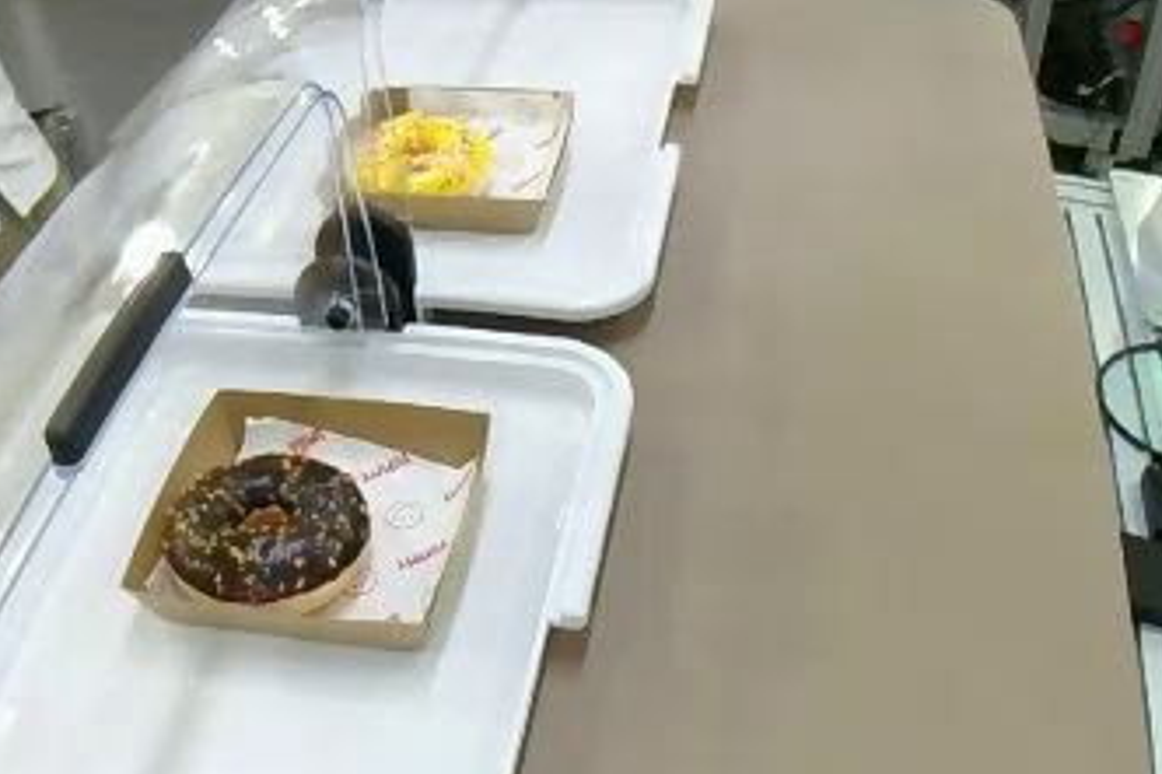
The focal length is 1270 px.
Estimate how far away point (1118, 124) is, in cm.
243.6
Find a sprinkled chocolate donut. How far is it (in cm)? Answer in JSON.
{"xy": [267, 530], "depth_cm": 55.0}
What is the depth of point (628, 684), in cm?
53.8
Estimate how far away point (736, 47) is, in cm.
92.5
